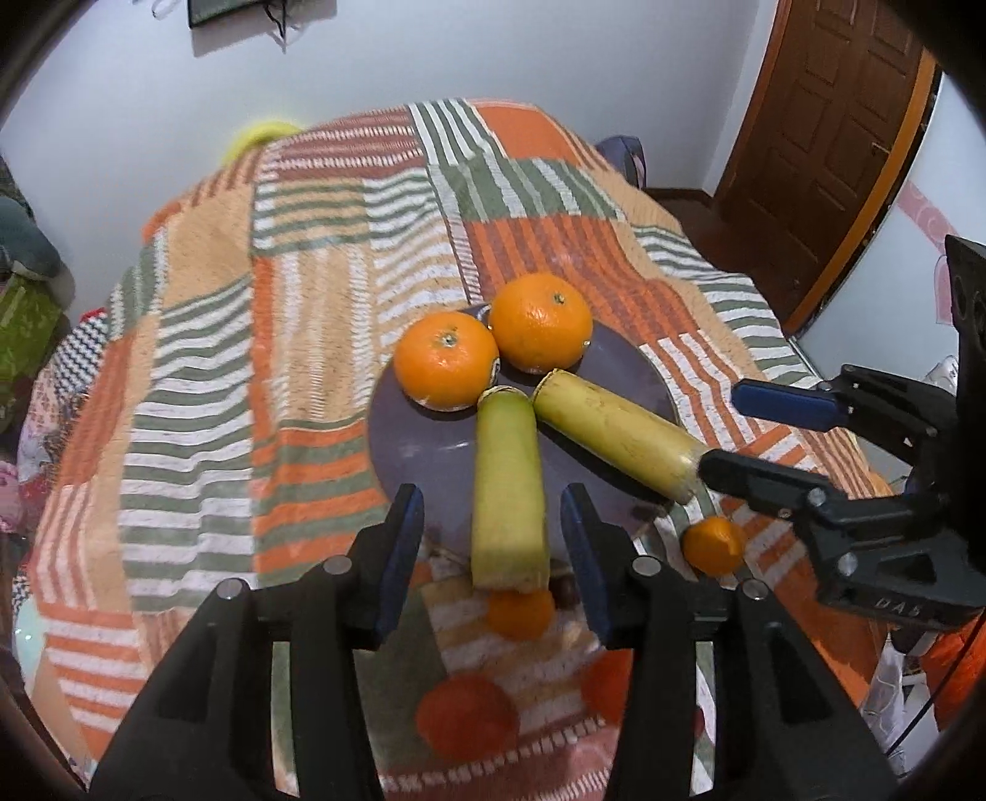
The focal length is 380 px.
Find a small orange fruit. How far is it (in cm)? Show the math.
Location: (447, 360)
Edge pixels: (413, 400), (478, 321)
Size in the image = √((478 - 413)² + (400 - 321)²) = 102 px
Real size ≈ 6.0 cm
Depth = focal length × real size / size in the image = 380 × 6.0 / 102 = 22.4 cm
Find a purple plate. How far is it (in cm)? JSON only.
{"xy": [419, 446], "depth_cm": 21.9}
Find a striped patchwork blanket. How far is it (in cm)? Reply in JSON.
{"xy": [214, 457], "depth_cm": 21.3}
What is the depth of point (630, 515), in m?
0.192
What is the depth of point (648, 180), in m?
1.538
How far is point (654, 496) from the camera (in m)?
0.194
